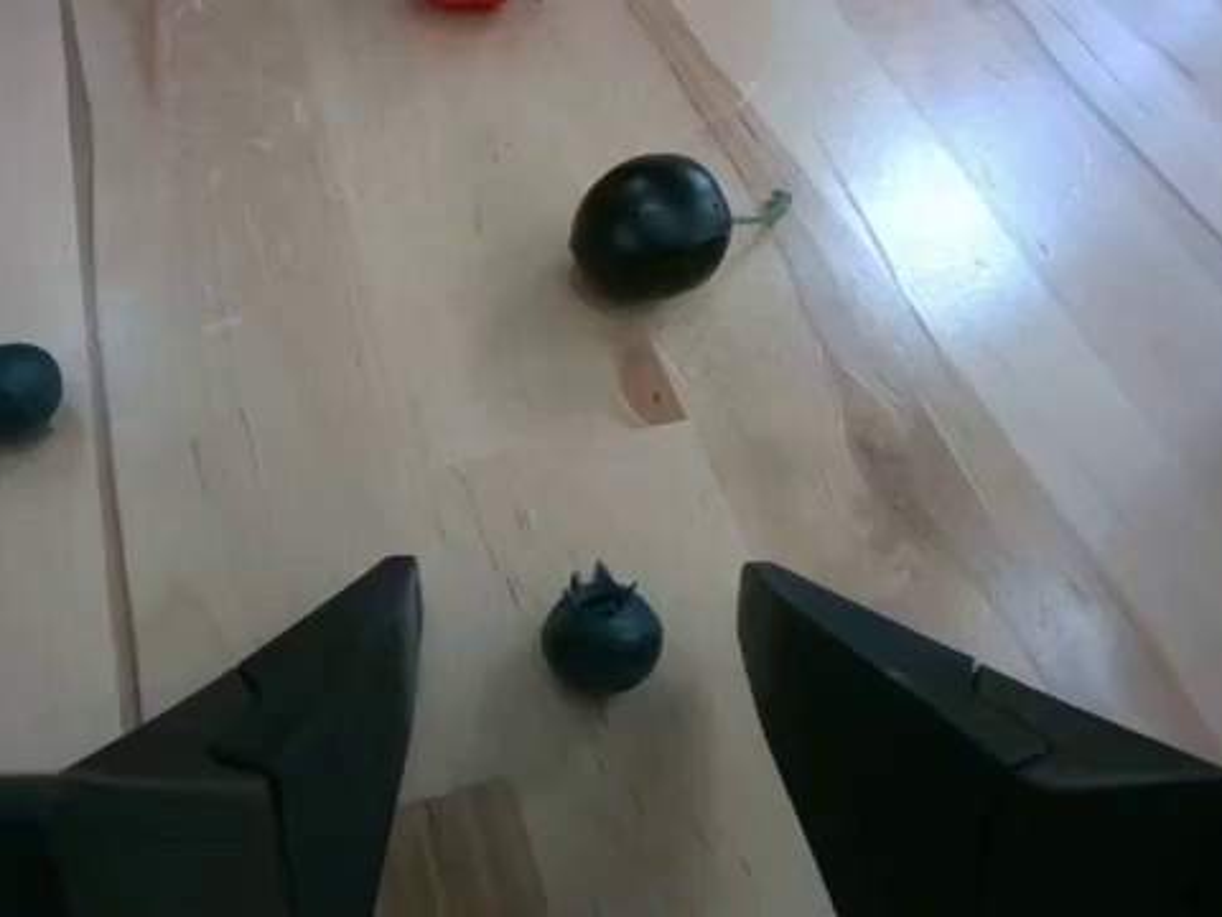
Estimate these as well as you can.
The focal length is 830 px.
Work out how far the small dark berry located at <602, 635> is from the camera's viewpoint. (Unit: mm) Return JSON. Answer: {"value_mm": 105}
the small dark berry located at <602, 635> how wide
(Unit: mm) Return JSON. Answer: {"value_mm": 15}
